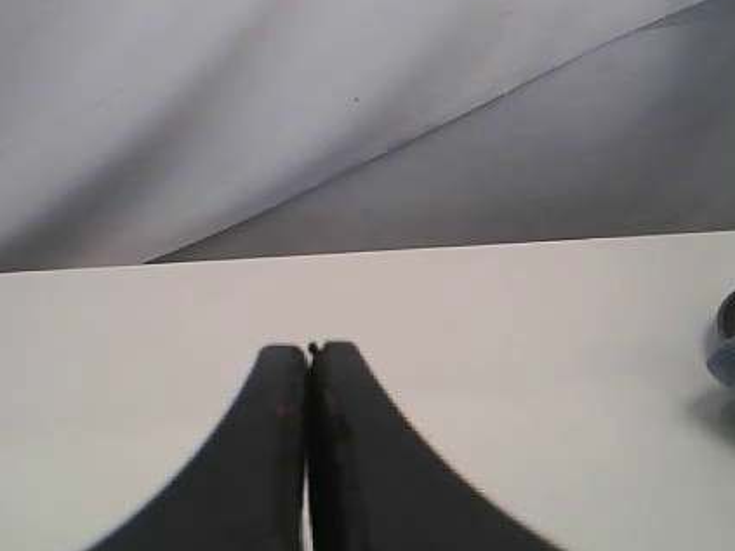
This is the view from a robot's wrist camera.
how far away is the surface at (98, 418) from the camera in this shot
Answer in mm.
409

how far away is the surface at (315, 131) from the camera in this shot
Answer in mm.
708

how far away is the surface at (92, 112) from the camera in this shot
Answer in mm.
657

how far away is the surface at (99, 117) from the camera in this shot
Answer in mm.
661

how far away is the surface at (172, 101) from the camera in this shot
Answer in mm.
668

